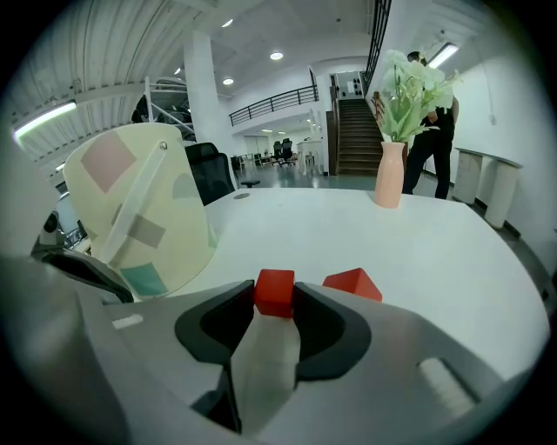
true distance the red cube @ (276, 288) to the spot at pixel (292, 320):
32 mm
true distance the spot at pixel (387, 189) to the spot at pixel (188, 221):
341 mm
true distance the spot at pixel (353, 180) to the spot at pixel (256, 208):
2454 mm
